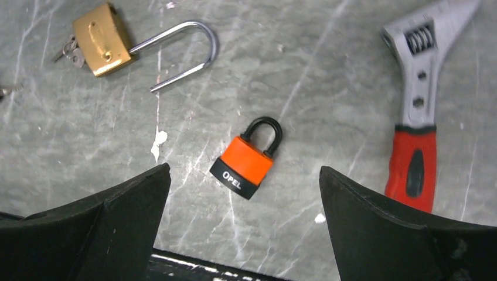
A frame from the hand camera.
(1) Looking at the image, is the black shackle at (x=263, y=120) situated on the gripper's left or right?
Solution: Right.
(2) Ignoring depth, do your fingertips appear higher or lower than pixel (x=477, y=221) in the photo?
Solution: Higher.
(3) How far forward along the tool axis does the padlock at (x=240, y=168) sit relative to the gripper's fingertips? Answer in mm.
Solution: About 43 mm.
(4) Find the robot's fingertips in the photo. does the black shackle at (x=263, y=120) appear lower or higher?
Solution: Higher.
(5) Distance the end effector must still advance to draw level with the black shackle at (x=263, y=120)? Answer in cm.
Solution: About 7.9 cm.
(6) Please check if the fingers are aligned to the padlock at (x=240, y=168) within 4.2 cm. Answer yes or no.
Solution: No.
